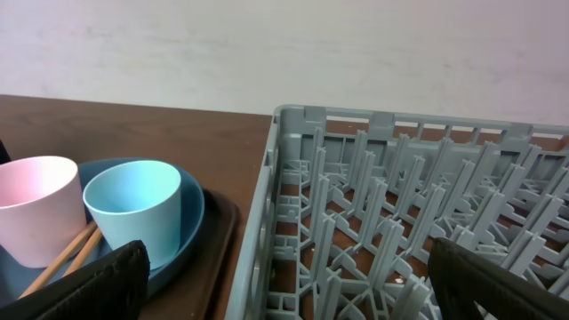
With zero at the image's left edge, would a horizontal ruler reading at the light blue cup seen at column 131, row 195 exceed one at the pink cup seen at column 42, row 209?
[a] yes
[b] no
Answer:
[a] yes
If the arm reached for the image centre instead of the brown tray seen at column 180, row 301, which way would it be off from the brown tray seen at column 180, row 301, right or left?
[a] right
[b] left
Answer:
[a] right
Counting everything to the gripper's left as seen by the camera, is the light blue cup seen at column 131, row 195 one of the things counted?
[a] no
[b] yes
Answer:
[b] yes
